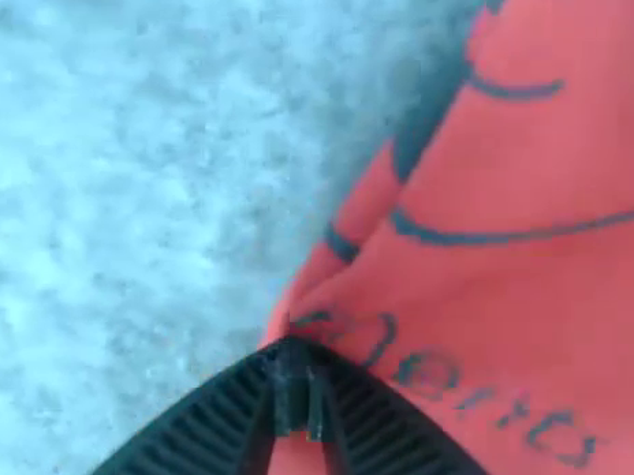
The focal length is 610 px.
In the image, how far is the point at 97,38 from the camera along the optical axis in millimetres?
109

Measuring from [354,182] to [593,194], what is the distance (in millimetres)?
42

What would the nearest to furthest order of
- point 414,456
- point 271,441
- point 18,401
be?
point 414,456 → point 271,441 → point 18,401

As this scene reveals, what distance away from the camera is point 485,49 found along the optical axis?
0.329 ft

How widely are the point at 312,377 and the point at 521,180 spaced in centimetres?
5.3

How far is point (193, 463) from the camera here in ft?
0.309

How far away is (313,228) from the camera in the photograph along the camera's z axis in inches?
4.80

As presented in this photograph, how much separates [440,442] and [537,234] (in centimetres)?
4.1

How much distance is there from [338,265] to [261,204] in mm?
19

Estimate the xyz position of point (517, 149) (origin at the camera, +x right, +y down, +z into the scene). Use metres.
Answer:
(0.034, -0.015, 0.102)

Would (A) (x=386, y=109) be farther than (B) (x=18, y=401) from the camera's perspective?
No

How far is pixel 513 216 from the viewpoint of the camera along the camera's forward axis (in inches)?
4.23

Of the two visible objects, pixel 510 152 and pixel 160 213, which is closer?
pixel 510 152

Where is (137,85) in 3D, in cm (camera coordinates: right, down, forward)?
(-3.2, -2.7, 11.2)

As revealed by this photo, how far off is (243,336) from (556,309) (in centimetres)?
6.7

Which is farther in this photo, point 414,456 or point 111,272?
point 111,272

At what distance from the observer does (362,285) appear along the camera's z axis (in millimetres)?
119

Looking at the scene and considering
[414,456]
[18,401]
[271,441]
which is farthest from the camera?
[18,401]

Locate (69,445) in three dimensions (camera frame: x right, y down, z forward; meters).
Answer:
(-0.064, 0.054, 0.162)

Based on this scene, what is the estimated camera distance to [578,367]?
4.90 inches

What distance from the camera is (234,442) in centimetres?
9.9

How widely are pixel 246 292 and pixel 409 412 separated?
45 millimetres

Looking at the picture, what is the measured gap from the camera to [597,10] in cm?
9.4
